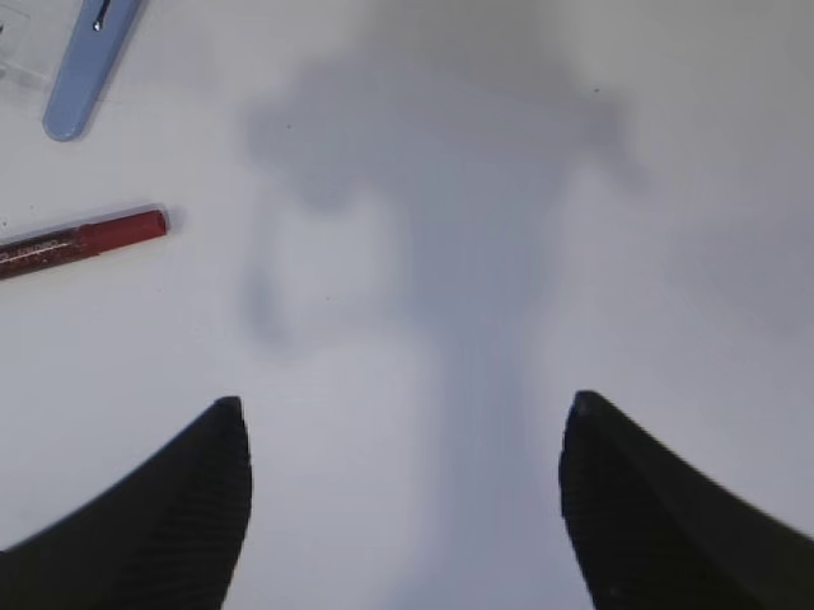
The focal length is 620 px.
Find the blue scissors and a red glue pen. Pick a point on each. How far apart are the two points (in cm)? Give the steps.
Blue scissors: at (106, 19), depth ≈ 25.9 cm
Red glue pen: at (74, 244), depth ≈ 26.2 cm
Offset in the image plane ≈ 9.4 cm
Depth offset = 26.2 - 25.9 = 0.3 cm
Distance = √(offset in the image plane² + depth offset²) = √(9.4² + 0.3²) = 9.4 cm
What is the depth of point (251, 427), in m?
0.29
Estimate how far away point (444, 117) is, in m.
0.28
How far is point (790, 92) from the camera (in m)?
0.29
